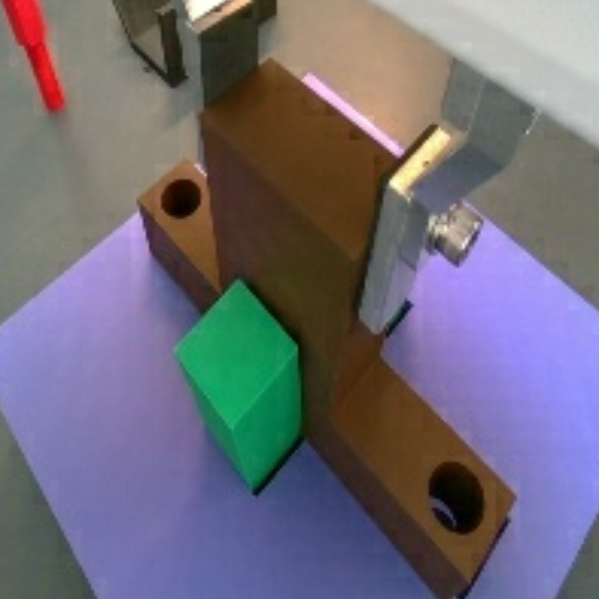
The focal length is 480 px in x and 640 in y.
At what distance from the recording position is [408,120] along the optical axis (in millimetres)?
377

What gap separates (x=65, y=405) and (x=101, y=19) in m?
0.330

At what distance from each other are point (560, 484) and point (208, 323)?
5.97 inches

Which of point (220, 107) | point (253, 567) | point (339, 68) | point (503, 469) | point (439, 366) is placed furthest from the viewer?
point (339, 68)

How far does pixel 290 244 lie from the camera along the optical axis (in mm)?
148

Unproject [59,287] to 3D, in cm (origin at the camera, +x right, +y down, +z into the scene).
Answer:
(-12.0, -0.5, 23.0)

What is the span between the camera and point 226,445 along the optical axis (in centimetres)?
17.8

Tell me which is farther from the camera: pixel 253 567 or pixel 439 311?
pixel 439 311

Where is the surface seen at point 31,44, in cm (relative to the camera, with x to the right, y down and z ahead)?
(-19.4, -13.9, 33.3)

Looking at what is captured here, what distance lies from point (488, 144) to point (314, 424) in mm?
116

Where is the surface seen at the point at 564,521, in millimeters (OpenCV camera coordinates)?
(105, 66, 193)

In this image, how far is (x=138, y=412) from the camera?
20.4cm

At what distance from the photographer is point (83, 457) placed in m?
0.193

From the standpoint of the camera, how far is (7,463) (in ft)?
0.802

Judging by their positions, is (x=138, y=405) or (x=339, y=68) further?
(x=339, y=68)

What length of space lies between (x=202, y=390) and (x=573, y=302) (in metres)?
0.187

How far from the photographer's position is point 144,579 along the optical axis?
17.4 cm

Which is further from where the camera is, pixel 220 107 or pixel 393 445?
pixel 393 445

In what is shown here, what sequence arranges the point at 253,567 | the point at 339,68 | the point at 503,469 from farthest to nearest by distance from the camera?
the point at 339,68 > the point at 503,469 > the point at 253,567

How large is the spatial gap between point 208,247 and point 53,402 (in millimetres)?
87

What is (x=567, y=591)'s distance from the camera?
0.232 meters

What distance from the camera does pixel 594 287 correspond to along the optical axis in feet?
1.024

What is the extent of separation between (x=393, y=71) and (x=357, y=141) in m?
0.282
